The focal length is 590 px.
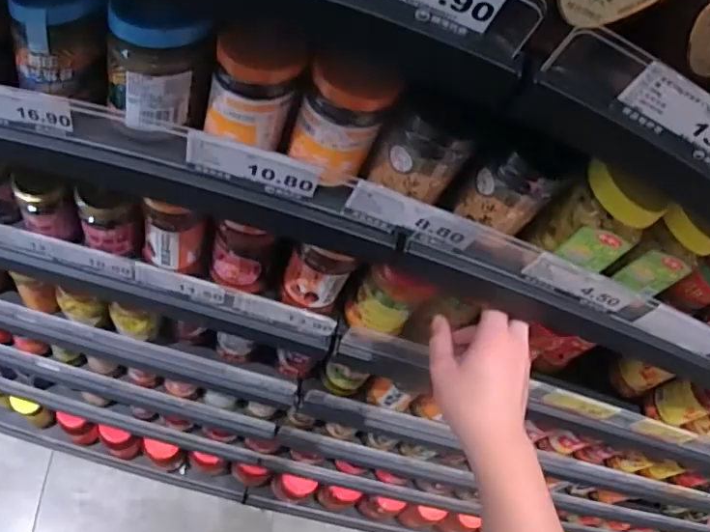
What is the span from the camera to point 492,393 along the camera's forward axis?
436mm

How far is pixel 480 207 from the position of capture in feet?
1.295

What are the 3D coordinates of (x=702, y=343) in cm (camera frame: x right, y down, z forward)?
(29.7, 5.5, 44.3)

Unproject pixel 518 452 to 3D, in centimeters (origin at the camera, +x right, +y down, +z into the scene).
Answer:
(12.5, 14.0, 42.4)

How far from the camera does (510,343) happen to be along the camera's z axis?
1.488ft

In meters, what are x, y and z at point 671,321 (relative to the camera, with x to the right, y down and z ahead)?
(0.257, 0.036, 0.433)

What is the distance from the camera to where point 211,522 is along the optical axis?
52.92 inches

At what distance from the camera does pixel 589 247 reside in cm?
38.9

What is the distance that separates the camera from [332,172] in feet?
1.260

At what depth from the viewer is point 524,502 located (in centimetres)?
40.2

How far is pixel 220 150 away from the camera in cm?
37.8

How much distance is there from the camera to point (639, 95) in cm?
27.0
